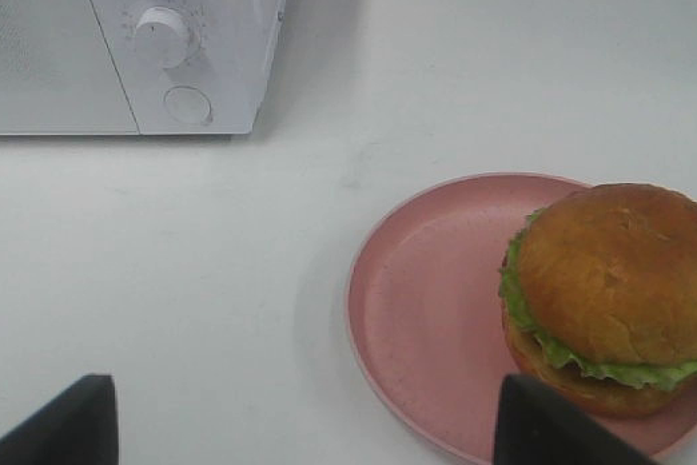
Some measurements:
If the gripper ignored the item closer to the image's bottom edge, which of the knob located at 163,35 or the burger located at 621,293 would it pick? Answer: The knob
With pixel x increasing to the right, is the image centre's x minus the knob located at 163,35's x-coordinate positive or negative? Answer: Positive
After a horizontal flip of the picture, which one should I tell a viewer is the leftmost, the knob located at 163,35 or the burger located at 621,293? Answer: The burger
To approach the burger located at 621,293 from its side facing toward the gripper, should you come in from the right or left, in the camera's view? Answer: Left
